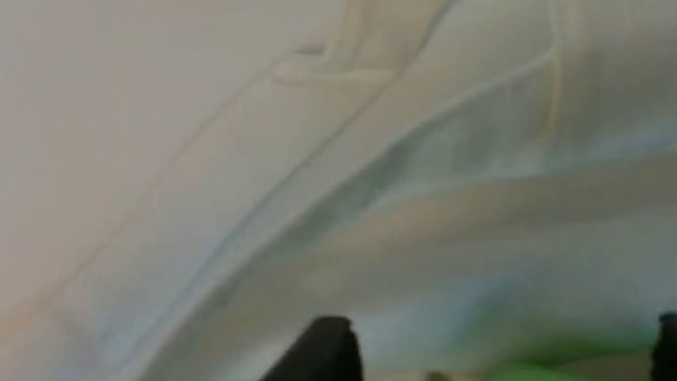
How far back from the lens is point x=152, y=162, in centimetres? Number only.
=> 28.3
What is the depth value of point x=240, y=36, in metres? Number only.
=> 0.285
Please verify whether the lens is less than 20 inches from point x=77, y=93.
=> yes
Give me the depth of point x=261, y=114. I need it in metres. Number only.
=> 0.257
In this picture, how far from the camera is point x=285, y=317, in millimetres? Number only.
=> 223
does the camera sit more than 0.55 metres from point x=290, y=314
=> no
